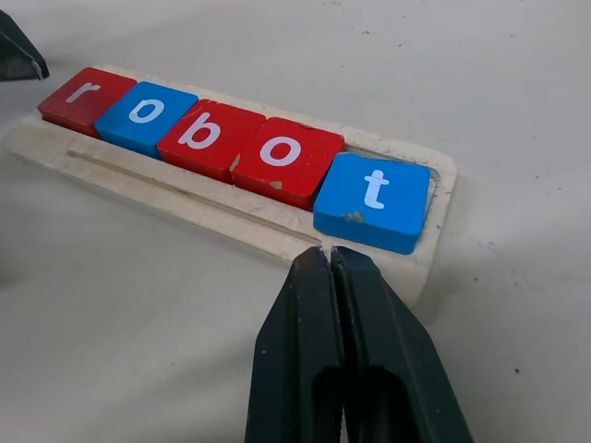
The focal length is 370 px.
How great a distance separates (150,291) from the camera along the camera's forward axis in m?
0.112

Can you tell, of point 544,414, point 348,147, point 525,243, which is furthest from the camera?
point 348,147

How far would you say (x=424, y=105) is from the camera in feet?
0.478

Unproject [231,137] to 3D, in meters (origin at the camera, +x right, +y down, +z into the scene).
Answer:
(-0.022, -0.031, 0.133)

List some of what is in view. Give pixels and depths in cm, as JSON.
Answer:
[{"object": "wooden tray", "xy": [193, 213], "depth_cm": 12.4}]

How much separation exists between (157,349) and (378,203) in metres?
0.076

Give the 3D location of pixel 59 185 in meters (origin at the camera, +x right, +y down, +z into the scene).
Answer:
(-0.090, -0.014, 0.139)

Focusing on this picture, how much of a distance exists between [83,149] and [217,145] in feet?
0.181

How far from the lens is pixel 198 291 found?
0.110 metres

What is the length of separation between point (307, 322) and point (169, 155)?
9.3 centimetres

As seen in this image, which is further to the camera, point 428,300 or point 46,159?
point 46,159

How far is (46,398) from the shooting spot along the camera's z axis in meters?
0.096

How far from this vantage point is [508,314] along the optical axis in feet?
0.321

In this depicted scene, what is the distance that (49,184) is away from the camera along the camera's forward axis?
140 millimetres

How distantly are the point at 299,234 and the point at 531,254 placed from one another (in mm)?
69

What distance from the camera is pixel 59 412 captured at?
9.4 centimetres

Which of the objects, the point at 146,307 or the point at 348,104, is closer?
the point at 146,307

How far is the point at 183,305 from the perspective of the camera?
0.108 metres
